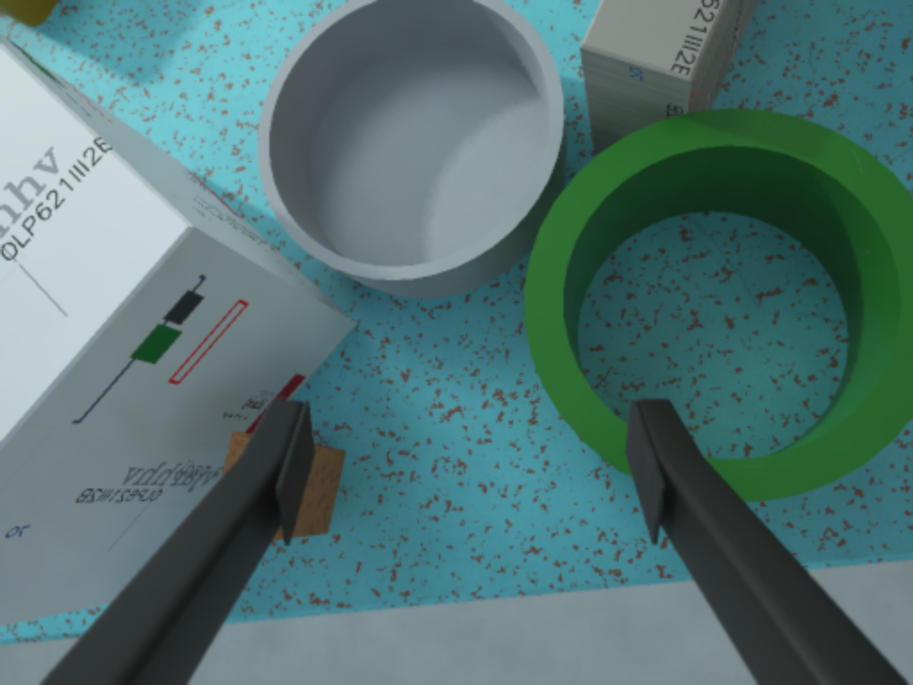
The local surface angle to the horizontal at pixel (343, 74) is 84°.
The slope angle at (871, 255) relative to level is 90°.
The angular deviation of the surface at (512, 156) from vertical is 90°.
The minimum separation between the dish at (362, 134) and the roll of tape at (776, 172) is 0.9 cm.
